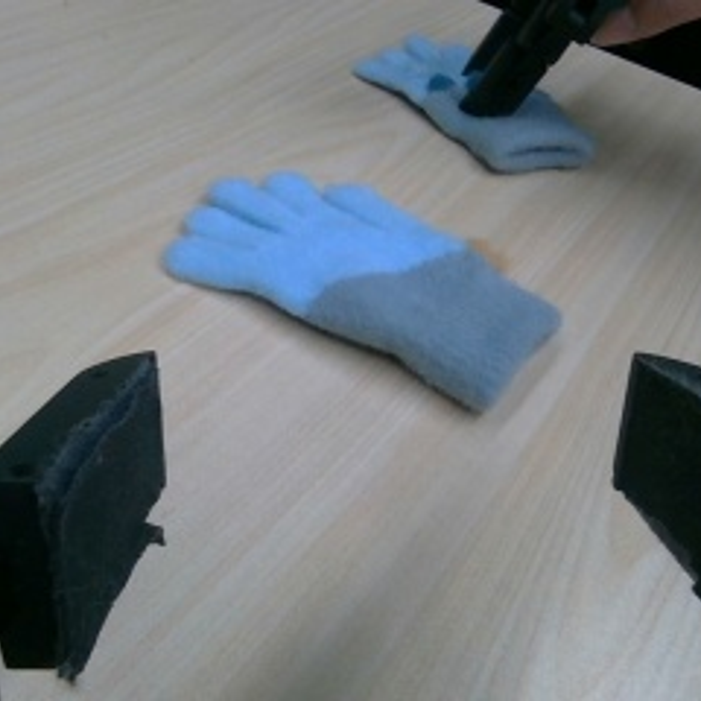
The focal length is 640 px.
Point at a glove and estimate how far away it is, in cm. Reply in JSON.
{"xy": [325, 252], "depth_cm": 22.5}
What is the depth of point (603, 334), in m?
0.231
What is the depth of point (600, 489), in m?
0.185
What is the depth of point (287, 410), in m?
0.189
